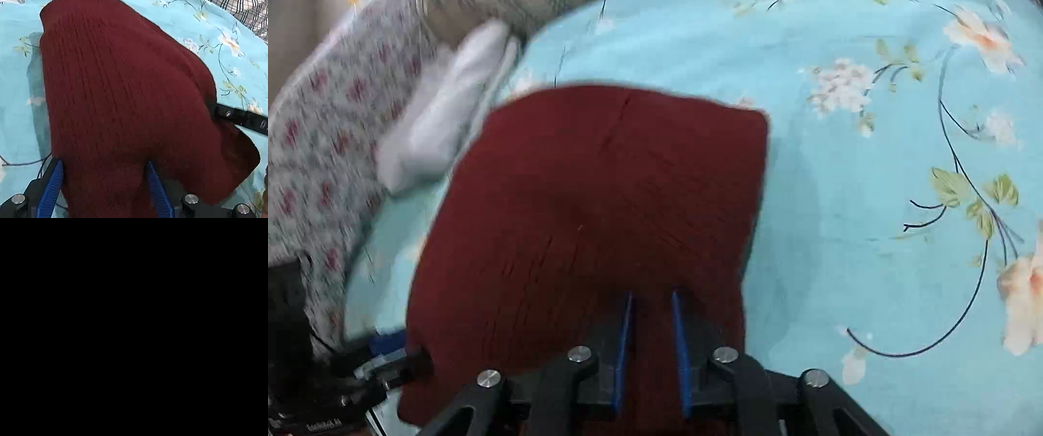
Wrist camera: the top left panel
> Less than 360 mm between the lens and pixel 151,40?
Yes.
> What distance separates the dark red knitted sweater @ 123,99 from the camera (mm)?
The depth is 123 mm.
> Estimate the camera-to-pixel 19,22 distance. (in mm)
I'd say 205 mm.
